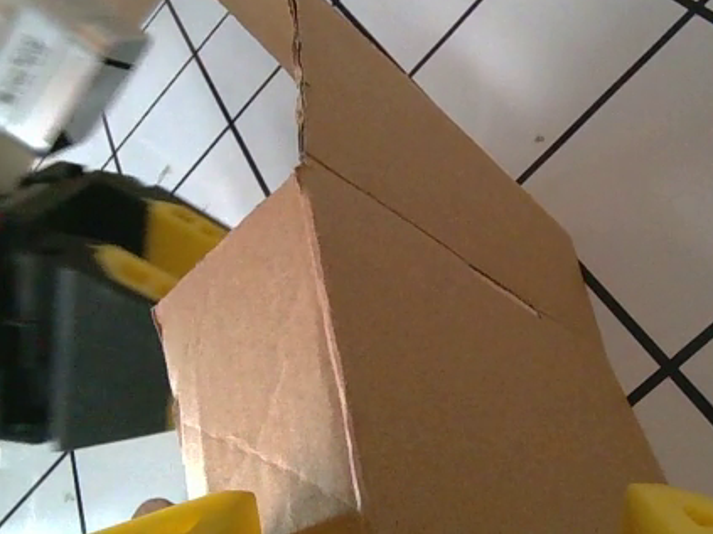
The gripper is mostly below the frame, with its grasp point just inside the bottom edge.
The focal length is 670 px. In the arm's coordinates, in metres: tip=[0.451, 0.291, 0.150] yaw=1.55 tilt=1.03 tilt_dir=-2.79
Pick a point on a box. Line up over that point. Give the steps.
Box: pixel (388, 368)
Spot straight below the gripper: (439, 523)
Error right in the image ≈ -0.007 m
Error up in the image ≈ 0.024 m
Image right, in the arm's axes = (cos(yaw), sin(yaw)) = (cos(1.55), sin(1.55)) = (0.021, 1.000)
Image up, in the arm's axes = (-sin(yaw), cos(yaw)) = (-1.000, 0.021)
Move = error right * image right + error up * image up = -0.007 * (0.021, 1.000) + 0.024 * (-1.000, 0.021) = (-0.024, -0.006) m
Target = tip + move = (0.451, 0.291) + (-0.024, -0.006) = (0.427, 0.285) m
Distance to move = sqrt((-0.024)^2 + (-0.006)^2) = 0.025 m
Lined up already (within 0.02 m)? 0.025 >= 0.02, so no
